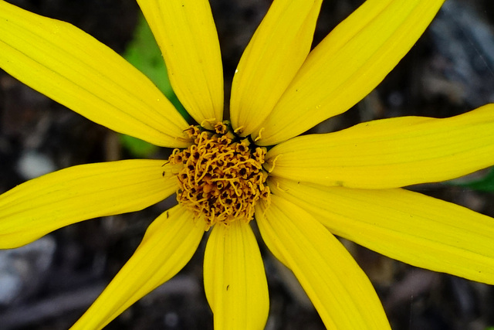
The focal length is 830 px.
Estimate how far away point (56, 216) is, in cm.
9.8
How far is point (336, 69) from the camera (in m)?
0.096
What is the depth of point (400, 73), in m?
0.139
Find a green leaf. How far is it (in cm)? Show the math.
Location: (154, 72)
Endpoints: (140, 13), (150, 154)
Size in pixels = sqrt((150 - 140)^2 + (154 - 13)^2) = 141 px
Actual size ≈ 2.2 cm
Distance from the camera = focal length * actual size / size in pixels = 830 * 2.2 / 141 = 13.0 cm
